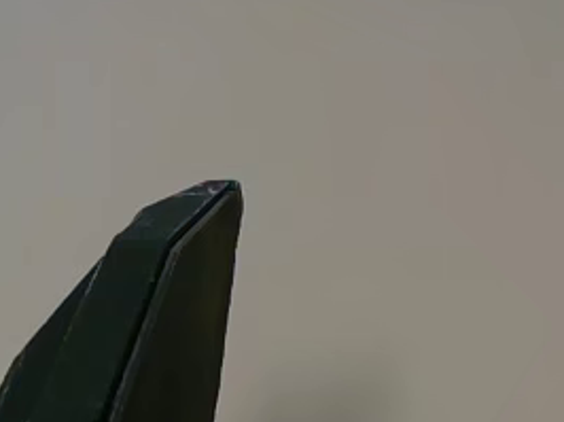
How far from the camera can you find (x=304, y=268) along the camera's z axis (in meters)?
0.203

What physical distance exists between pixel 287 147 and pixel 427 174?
4.2 cm

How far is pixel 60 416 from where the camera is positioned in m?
0.079

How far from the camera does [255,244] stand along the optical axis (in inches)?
8.30

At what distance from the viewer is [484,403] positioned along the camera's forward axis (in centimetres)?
16.6

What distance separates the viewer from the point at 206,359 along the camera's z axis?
0.350 feet

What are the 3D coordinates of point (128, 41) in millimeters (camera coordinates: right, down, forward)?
(-53, -60, 303)

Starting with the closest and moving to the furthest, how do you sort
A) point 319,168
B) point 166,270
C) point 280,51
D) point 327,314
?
point 166,270, point 327,314, point 319,168, point 280,51

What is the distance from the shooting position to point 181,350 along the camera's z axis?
9.7 centimetres

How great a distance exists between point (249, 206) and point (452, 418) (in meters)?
0.084

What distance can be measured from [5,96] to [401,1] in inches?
5.80

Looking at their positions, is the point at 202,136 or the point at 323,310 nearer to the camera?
the point at 323,310

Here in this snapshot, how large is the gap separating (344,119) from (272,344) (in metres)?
0.093

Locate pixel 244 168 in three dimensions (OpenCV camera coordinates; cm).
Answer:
(-1.0, -1.2, 23.7)

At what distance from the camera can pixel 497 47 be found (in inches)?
11.29

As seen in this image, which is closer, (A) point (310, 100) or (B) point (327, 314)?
(B) point (327, 314)

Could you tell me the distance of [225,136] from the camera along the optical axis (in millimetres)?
250

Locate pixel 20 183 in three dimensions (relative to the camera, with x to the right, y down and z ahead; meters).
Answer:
(-0.069, -0.008, 0.237)

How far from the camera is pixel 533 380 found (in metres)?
0.170

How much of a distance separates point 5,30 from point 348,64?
126mm

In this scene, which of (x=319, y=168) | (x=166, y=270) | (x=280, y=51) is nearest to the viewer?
(x=166, y=270)

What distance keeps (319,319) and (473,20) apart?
165 mm
